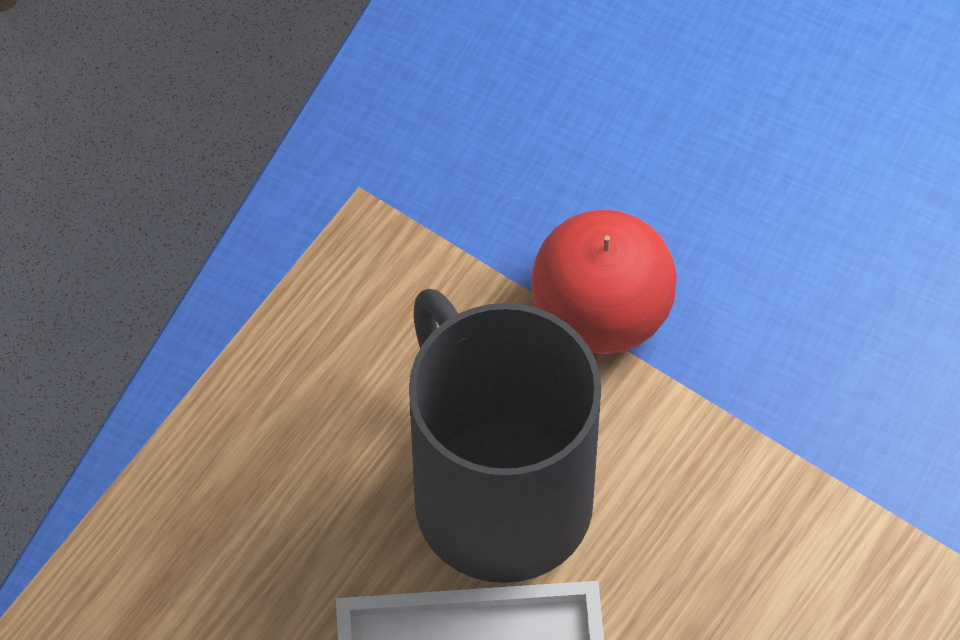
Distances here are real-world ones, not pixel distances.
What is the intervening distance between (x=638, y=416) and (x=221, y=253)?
215mm

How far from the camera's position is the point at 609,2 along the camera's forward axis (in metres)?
1.549

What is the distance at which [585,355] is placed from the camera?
132.7 centimetres

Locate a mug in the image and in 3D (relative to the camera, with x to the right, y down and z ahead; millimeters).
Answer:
(503, 418), at (11, 45, 1432)

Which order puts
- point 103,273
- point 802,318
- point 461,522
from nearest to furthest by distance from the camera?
1. point 461,522
2. point 802,318
3. point 103,273

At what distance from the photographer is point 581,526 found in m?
1.394

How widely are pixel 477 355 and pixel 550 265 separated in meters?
0.071

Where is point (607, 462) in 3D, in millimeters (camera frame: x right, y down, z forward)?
(59, 65, 1430)

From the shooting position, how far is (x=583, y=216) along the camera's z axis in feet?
4.689

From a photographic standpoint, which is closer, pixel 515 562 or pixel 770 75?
pixel 515 562

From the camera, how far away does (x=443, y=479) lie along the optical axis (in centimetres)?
132.7

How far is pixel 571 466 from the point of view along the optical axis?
1.320 metres

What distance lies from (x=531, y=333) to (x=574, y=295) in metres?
0.063

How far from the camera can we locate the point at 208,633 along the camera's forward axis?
1.391 m

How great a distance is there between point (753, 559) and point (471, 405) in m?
0.145

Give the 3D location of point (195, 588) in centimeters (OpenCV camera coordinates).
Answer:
(-12.8, 12.1, 140.1)

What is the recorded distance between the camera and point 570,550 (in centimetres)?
140.2

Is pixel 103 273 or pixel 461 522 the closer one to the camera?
pixel 461 522
